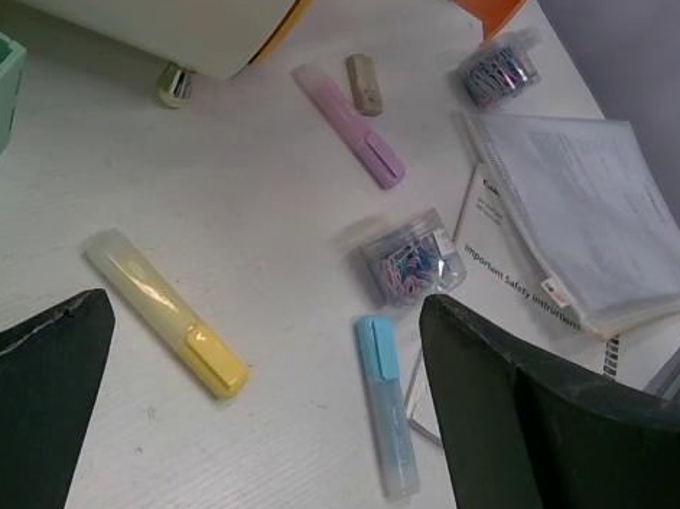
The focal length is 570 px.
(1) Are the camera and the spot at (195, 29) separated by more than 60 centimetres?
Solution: nope
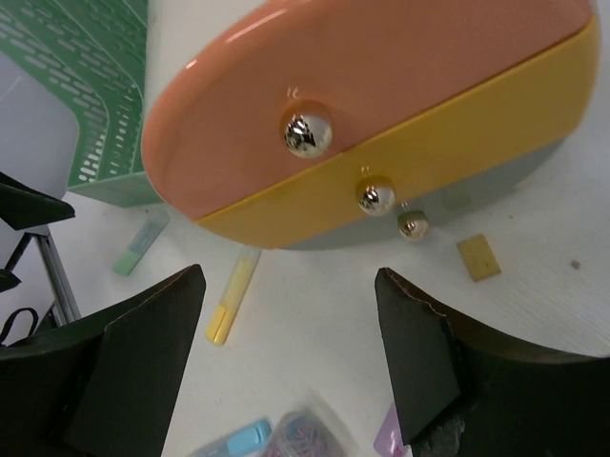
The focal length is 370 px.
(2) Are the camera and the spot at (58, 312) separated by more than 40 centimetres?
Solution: yep
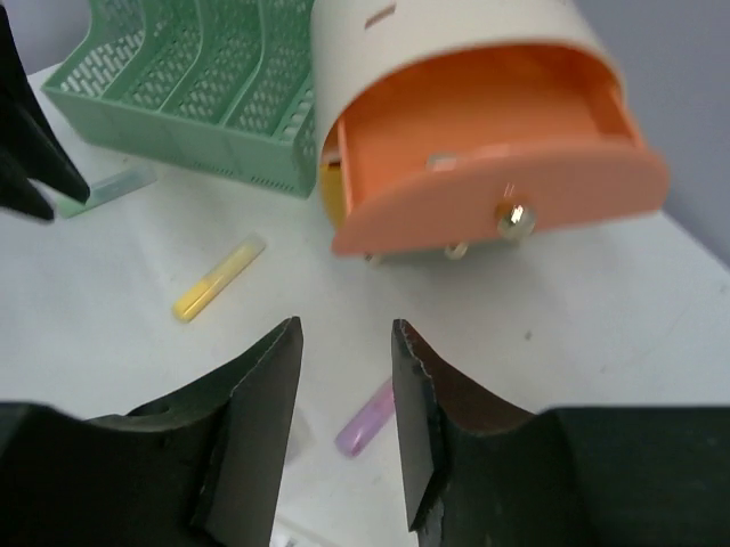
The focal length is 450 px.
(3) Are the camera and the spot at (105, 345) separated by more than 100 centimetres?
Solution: nope
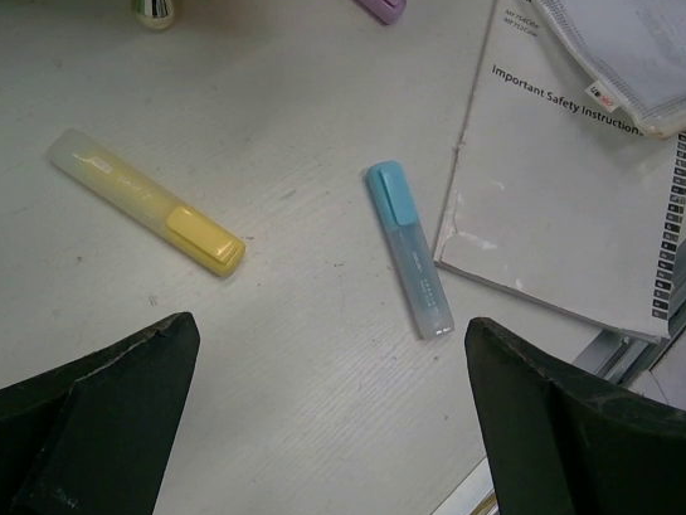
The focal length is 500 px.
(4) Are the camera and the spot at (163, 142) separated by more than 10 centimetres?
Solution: yep
